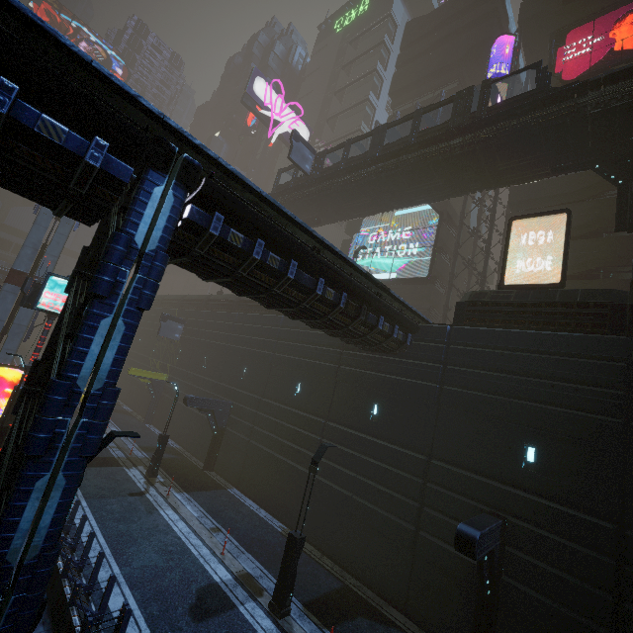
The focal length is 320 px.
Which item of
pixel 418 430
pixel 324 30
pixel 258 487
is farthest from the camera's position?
pixel 324 30

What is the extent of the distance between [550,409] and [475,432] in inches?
112

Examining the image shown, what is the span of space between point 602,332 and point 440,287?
62.4 feet

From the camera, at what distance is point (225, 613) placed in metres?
10.3

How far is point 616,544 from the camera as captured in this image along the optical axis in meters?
9.48

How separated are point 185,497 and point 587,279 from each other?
29267 millimetres

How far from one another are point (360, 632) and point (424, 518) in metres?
4.42

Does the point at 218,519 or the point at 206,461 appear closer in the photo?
the point at 218,519

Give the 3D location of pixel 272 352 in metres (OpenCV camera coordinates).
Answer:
(-3.18, 2.61, 22.89)

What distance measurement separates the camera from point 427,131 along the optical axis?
67.4 feet

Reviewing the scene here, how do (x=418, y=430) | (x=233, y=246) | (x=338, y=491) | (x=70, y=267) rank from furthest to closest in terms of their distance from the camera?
(x=70, y=267)
(x=338, y=491)
(x=418, y=430)
(x=233, y=246)

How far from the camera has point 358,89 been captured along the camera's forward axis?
2144 inches

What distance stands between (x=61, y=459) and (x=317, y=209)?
27.1m

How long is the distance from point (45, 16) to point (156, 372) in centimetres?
9633

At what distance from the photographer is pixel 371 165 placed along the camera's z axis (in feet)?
76.2

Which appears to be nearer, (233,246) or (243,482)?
(233,246)

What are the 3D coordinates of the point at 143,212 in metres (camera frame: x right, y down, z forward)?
(-3.64, -2.20, 6.67)

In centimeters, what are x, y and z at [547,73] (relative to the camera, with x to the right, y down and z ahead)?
(1197, -1259, 1641)

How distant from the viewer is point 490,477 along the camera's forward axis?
12336mm

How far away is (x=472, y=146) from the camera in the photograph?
18516 mm

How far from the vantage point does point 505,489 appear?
1157cm

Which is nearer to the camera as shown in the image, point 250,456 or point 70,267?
point 250,456

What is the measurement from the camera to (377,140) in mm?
23375
